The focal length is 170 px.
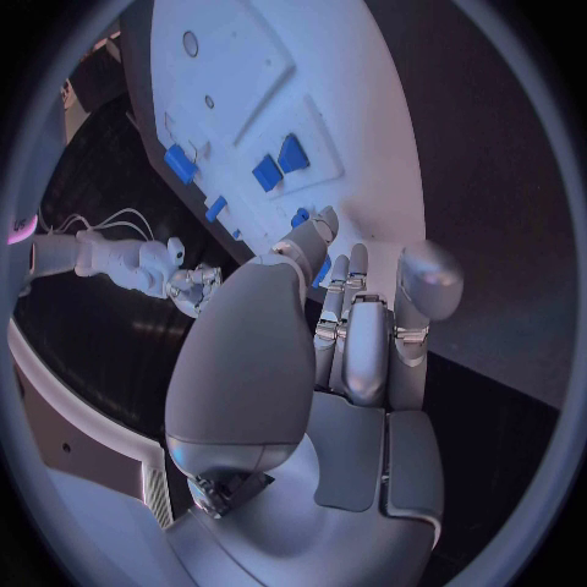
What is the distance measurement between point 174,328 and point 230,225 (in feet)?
3.450

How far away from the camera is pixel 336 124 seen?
0.270 feet

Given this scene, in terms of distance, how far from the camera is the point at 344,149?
0.094 metres

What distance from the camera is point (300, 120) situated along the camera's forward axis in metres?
0.087

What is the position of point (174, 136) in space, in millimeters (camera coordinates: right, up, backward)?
(-180, 188, -164)

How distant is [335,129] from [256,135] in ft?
0.265

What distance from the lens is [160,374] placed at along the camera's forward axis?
967 mm

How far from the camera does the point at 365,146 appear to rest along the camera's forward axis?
0.084 m

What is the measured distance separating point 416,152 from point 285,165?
0.276 feet

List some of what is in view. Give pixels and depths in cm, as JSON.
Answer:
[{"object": "board", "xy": [356, 147], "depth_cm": 8.8}]

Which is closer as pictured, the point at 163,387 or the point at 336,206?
the point at 336,206

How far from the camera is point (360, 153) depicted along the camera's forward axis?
89 mm

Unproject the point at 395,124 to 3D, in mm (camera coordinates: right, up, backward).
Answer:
(53, 73, -62)

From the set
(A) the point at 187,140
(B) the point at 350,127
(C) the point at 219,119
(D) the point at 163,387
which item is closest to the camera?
(B) the point at 350,127

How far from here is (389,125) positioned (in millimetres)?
65

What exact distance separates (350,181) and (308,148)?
3.6 centimetres

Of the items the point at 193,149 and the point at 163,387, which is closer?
the point at 193,149

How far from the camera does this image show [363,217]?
130mm
